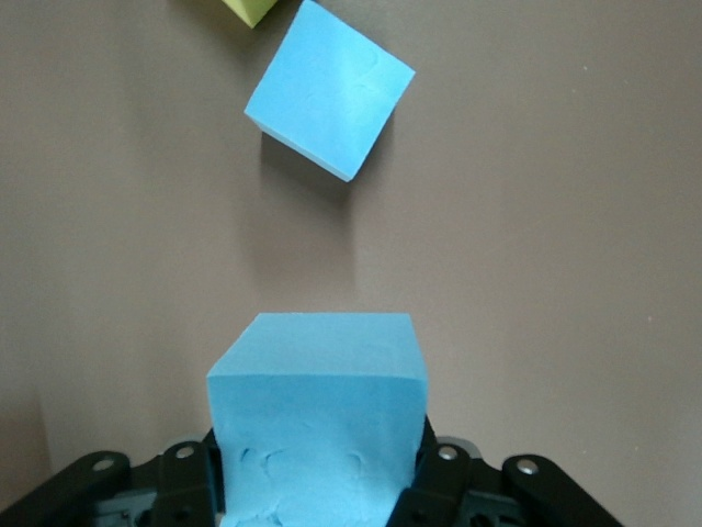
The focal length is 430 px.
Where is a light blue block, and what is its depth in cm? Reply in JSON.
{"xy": [325, 98], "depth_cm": 20.1}
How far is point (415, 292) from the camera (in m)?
0.282
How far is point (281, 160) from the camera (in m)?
0.262
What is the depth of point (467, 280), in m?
0.283
